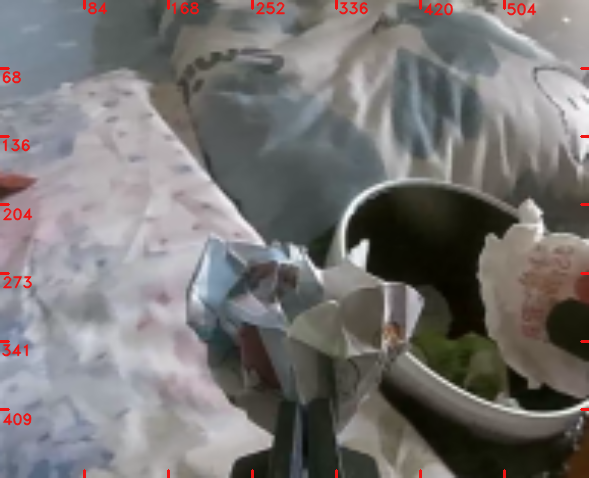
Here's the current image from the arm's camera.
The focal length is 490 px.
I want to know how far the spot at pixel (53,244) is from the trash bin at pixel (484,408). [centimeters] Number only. 24.6
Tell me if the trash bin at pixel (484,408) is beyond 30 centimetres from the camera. No
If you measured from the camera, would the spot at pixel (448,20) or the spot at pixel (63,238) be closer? spot at pixel (63,238)
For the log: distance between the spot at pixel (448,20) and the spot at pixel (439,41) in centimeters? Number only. 10.4
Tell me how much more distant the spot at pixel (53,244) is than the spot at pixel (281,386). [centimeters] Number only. 12.8
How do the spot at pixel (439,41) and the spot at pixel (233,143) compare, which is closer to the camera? spot at pixel (233,143)
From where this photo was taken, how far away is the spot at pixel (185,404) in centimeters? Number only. 19.9
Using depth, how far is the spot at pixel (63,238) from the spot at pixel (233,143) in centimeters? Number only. 18.0
